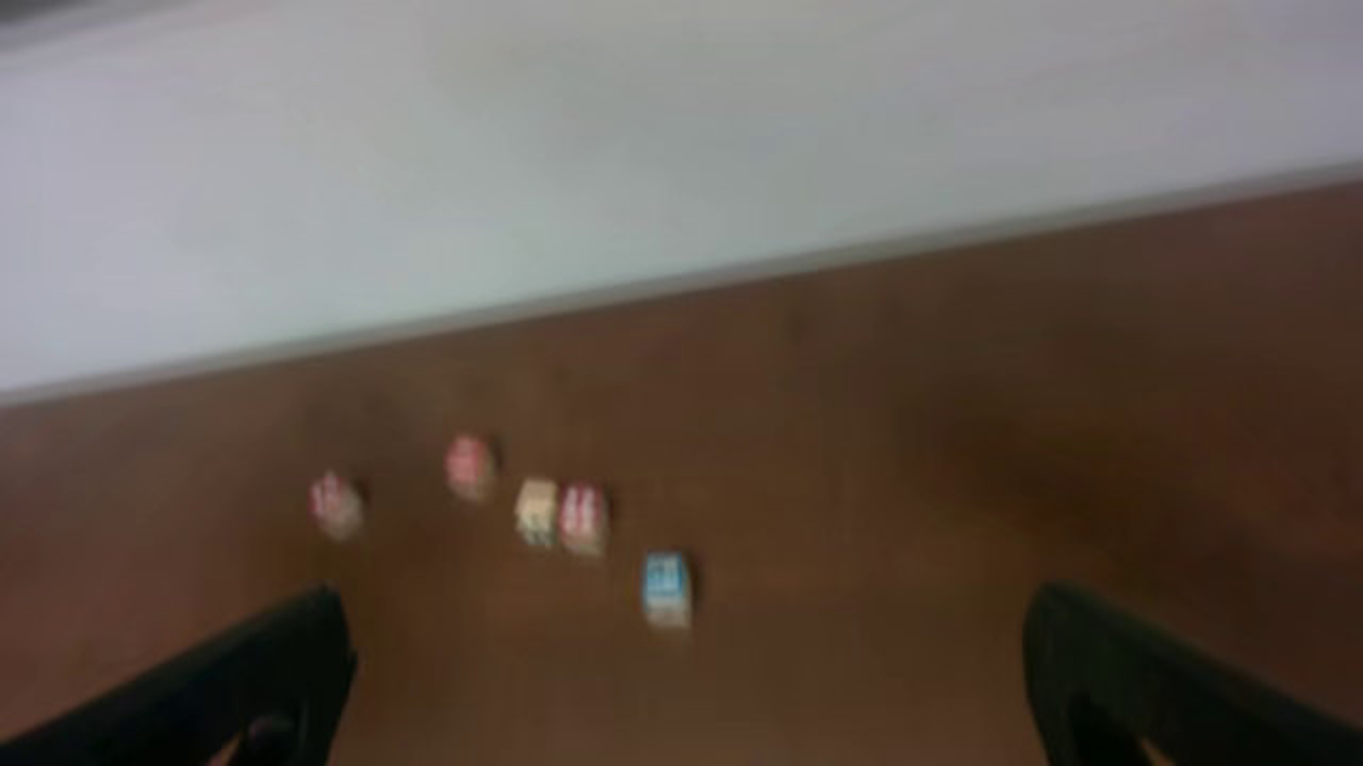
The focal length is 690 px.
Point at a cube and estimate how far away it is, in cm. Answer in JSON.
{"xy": [665, 564], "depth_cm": 50.7}
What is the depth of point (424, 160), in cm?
66.3
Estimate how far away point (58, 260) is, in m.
0.784
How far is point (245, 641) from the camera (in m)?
0.075
